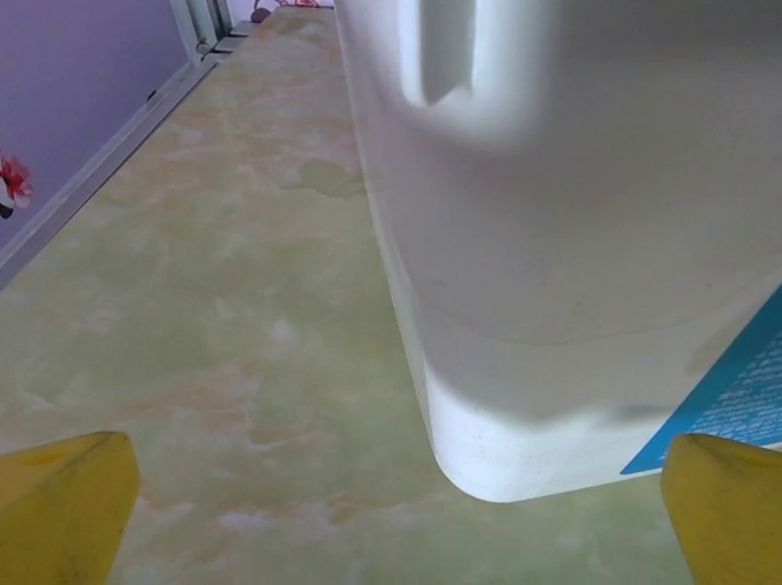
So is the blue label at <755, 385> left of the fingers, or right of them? right
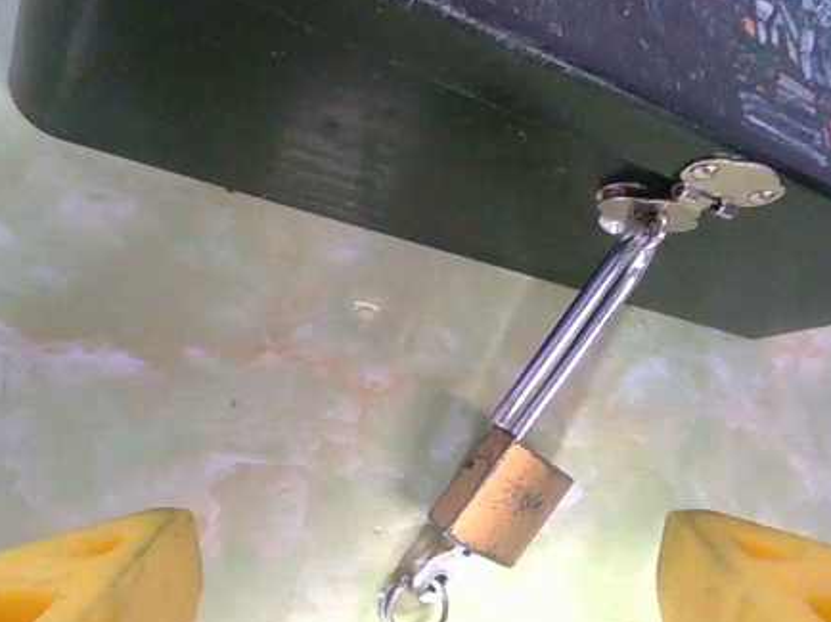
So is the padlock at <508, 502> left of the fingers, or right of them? right
